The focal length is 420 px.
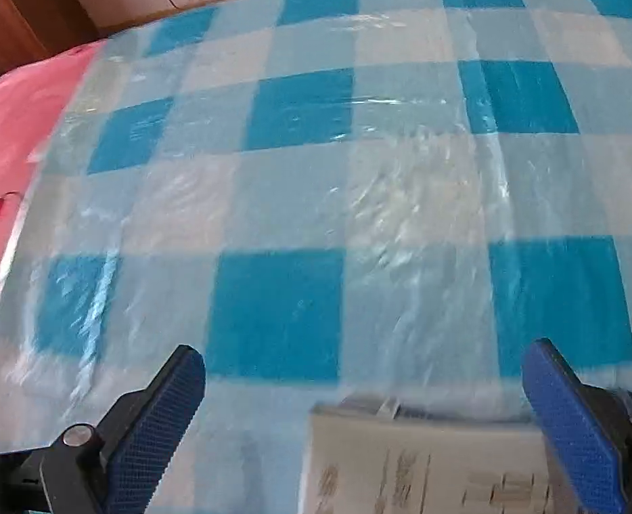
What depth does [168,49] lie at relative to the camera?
274mm

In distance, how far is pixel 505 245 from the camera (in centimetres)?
15.3

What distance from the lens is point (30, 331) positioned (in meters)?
0.19

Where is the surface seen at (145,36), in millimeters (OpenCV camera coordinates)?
(-150, -182, 296)

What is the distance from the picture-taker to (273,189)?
191 millimetres

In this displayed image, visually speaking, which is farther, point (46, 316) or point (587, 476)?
point (46, 316)

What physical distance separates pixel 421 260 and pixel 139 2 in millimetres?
1875

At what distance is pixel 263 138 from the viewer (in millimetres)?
206

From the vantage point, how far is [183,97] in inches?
9.41

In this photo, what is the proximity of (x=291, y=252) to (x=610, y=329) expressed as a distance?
0.13 metres

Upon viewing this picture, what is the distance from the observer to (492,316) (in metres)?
0.14

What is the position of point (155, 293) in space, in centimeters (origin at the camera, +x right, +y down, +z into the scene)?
(-7.4, 1.7, 18.2)

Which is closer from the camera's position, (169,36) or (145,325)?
(145,325)

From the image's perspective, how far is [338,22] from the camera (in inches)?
9.40

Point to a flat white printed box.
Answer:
(423,502)

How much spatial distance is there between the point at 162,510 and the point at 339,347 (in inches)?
4.02

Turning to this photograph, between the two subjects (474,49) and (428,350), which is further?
(474,49)

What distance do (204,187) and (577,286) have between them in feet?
0.58
